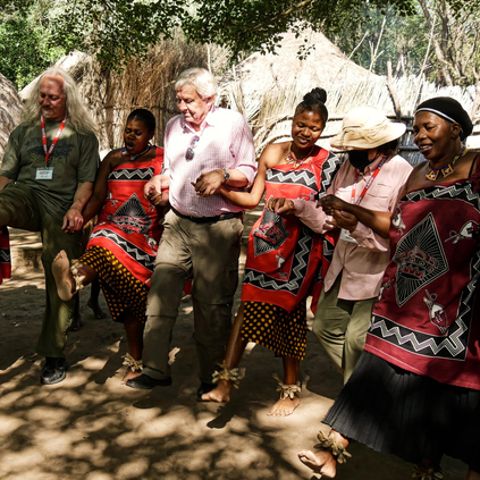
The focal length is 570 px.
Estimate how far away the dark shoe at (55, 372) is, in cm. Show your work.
Edge pixels: (53, 357), (53, 384)
Physical span parallel to the image plane ~ 19.5 cm
Apparent span = 384 - 357 = 27 px
Distance from the camera = focal length * physical span / apparent span = 570 * 19.5 / 27 = 411.7 cm
